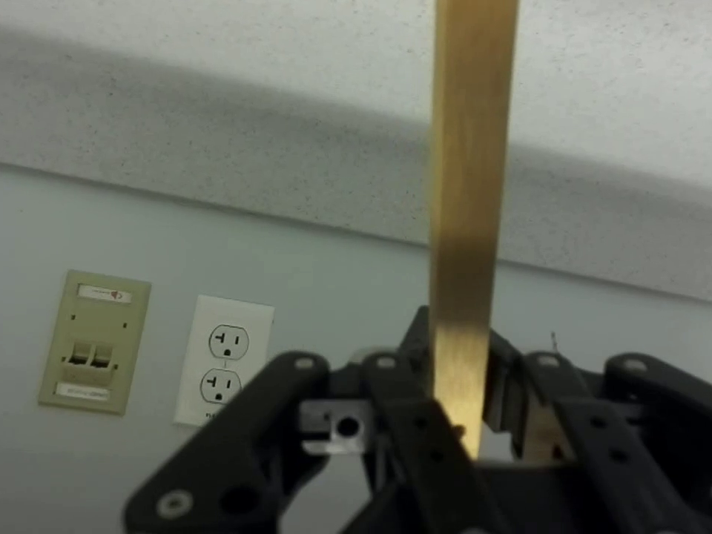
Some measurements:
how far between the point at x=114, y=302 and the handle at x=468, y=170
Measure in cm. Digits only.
40.6
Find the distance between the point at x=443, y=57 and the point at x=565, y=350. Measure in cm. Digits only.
49.6
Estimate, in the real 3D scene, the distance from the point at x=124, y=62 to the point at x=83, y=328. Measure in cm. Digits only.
22.3
